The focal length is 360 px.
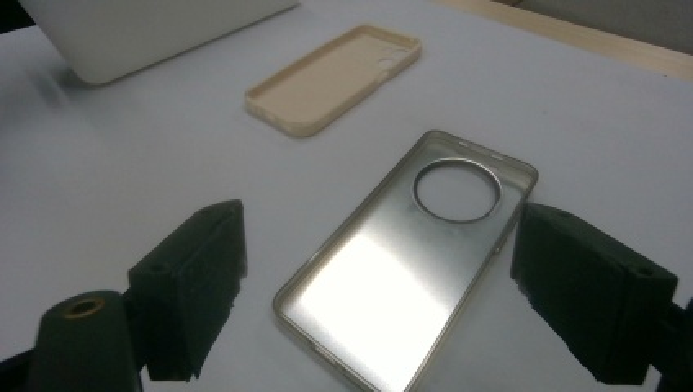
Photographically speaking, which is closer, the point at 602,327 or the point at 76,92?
the point at 602,327

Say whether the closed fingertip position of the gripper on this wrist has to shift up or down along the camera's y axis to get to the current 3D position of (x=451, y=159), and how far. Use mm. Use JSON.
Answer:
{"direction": "up", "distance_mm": 32}

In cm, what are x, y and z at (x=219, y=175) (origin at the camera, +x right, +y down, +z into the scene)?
(-9.1, -1.5, 25.5)

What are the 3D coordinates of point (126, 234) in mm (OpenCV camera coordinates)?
(-140, 25, 226)

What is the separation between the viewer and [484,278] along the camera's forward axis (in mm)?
191

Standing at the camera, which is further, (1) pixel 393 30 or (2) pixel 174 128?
(1) pixel 393 30

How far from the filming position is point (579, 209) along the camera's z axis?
0.214 meters

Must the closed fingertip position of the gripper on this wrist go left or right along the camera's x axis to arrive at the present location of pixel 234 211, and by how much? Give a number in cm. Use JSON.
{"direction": "left", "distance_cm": 3.7}

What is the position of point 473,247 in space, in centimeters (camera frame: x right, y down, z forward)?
(7.3, 3.0, 20.3)

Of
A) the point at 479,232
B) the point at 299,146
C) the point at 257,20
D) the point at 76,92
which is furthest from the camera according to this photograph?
the point at 257,20

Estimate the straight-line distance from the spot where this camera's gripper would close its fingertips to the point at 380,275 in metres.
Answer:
0.092

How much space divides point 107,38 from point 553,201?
0.387m

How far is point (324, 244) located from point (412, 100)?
155 mm

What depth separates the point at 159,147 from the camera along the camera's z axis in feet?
0.915

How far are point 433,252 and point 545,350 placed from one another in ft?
0.230

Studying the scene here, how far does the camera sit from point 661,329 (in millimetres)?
66

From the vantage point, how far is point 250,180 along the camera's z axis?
0.821ft

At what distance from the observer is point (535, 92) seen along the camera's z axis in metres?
0.294

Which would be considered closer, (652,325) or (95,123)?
(652,325)

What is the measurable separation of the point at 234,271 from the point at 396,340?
112 mm

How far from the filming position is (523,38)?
0.354 metres

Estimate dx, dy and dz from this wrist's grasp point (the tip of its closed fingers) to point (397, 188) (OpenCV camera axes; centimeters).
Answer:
(2.6, -1.1, 12.4)

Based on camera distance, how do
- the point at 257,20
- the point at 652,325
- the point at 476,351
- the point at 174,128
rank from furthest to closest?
the point at 257,20 > the point at 174,128 > the point at 476,351 > the point at 652,325

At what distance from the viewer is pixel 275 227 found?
22.2cm

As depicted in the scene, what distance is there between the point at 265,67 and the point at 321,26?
9.6 cm

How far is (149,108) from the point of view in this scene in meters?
0.314

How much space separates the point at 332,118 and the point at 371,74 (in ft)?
0.241
